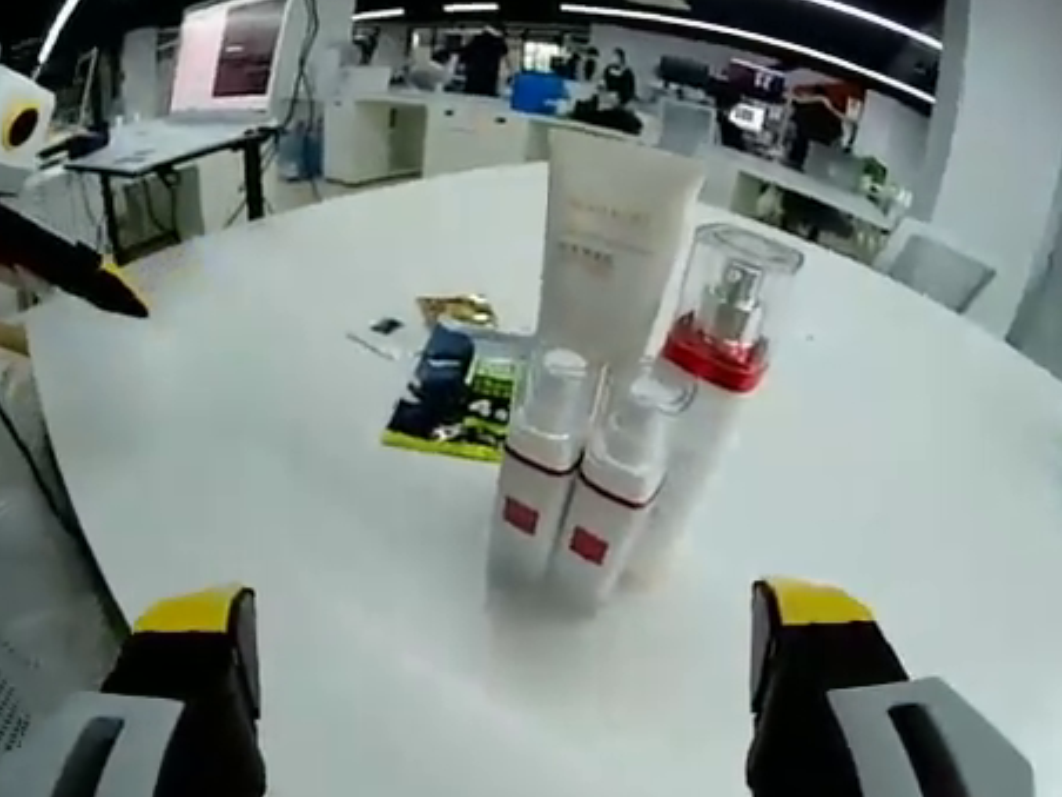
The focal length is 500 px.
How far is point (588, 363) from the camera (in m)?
0.168
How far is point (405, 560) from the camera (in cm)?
22.7
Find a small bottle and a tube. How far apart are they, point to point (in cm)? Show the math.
Small bottle: at (560, 384), depth ~ 16.4 cm
Tube: at (621, 196), depth ~ 17.2 cm
Difference across the image ~ 7.3 cm
Depth difference = 17.2 - 16.4 = 0.8 cm
Straight-line distance = sqrt(difference across the image**2 + depth difference**2) = sqrt(7.3**2 + 0.8**2) = 7.3 cm
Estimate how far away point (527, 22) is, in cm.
443.5
